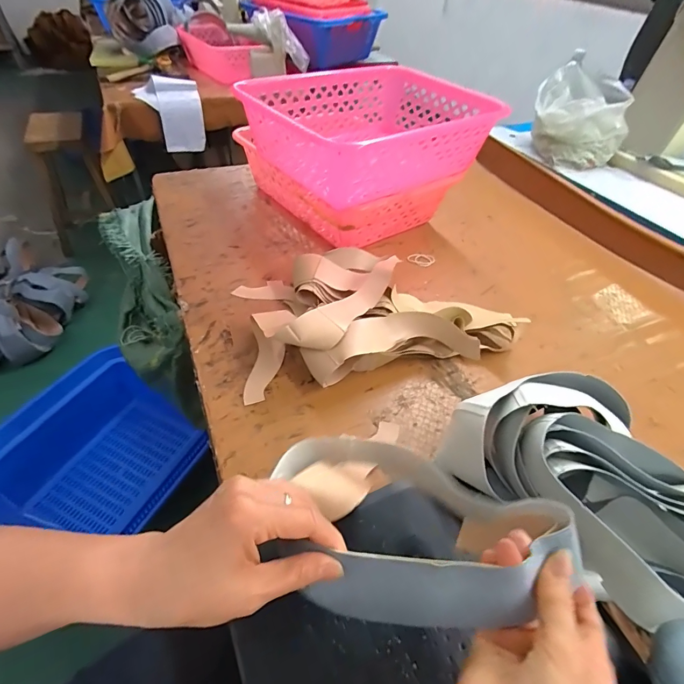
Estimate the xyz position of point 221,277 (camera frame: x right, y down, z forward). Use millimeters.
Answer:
(-209, -111, 671)

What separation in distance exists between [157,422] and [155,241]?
2.191ft

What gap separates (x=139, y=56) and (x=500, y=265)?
147.2cm

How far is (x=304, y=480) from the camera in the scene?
32.8 centimetres

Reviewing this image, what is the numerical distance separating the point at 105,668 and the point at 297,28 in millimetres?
1673

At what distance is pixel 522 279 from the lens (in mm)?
731

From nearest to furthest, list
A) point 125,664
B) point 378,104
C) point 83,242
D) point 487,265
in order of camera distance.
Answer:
point 125,664, point 487,265, point 378,104, point 83,242

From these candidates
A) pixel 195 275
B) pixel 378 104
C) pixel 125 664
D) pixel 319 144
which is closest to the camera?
pixel 125 664

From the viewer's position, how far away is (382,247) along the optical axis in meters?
0.781

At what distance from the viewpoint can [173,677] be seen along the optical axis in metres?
0.420

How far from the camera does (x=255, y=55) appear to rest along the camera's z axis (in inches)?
51.64

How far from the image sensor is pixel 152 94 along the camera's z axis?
1.217 m

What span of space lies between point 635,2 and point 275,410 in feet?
9.117

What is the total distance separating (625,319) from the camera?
27.65 inches

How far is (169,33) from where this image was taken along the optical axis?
1358 mm

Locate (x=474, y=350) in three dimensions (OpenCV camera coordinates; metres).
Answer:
(0.184, 0.012, 0.539)

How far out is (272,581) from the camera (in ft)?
0.786

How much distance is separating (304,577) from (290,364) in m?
0.334

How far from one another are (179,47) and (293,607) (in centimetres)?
176.7

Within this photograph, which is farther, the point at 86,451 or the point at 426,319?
the point at 86,451

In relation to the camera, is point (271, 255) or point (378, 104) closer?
point (271, 255)

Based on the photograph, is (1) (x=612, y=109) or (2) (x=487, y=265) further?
(1) (x=612, y=109)

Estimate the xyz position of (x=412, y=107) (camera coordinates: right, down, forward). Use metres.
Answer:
(0.151, -0.502, 0.830)
